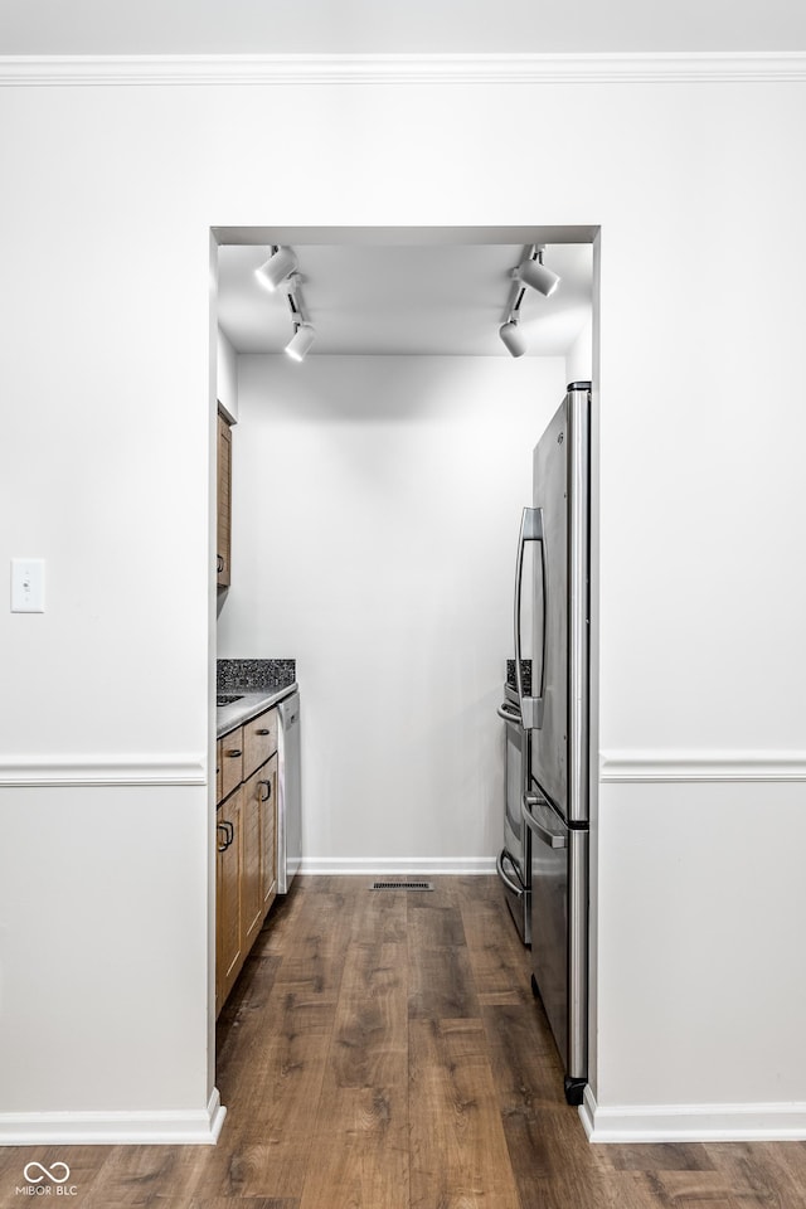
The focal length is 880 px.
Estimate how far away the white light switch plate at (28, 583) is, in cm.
218.0
